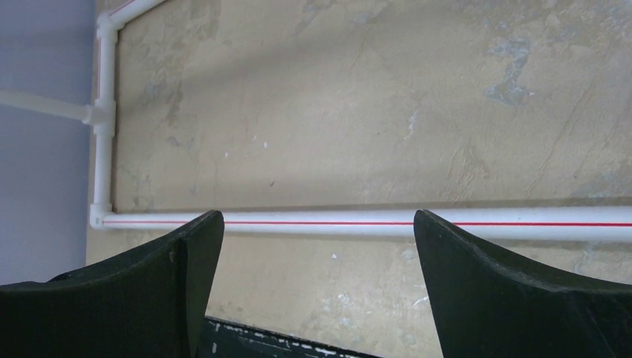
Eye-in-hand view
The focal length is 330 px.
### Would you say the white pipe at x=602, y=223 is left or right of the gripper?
right

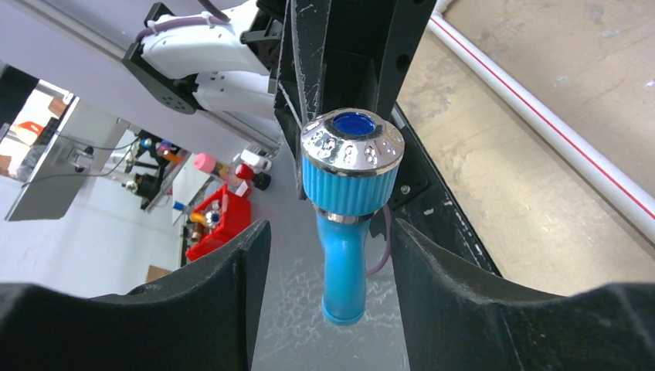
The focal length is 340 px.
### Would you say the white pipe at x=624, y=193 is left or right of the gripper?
right

